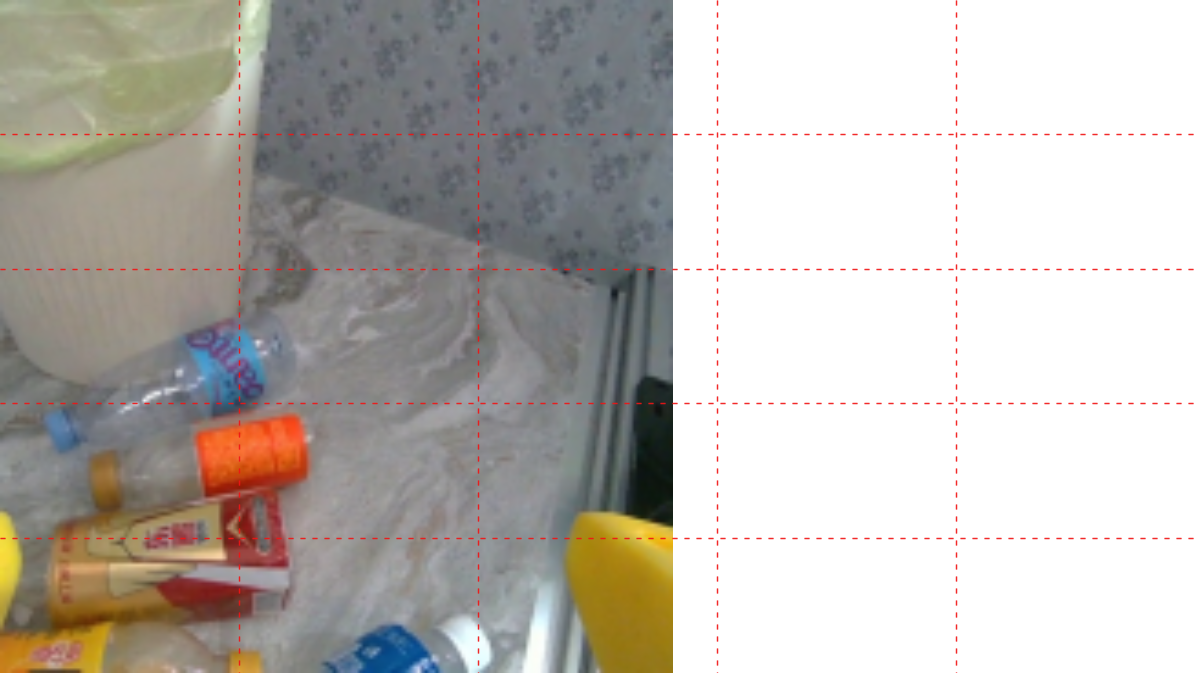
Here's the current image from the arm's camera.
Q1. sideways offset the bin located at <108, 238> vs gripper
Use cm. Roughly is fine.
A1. left 12 cm

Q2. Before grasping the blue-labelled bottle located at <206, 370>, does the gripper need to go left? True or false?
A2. true

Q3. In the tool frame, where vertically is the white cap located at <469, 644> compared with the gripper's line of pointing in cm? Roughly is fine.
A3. down 21 cm

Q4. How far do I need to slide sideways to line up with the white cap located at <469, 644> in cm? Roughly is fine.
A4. right 10 cm

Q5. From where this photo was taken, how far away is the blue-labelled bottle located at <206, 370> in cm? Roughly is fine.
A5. about 42 cm

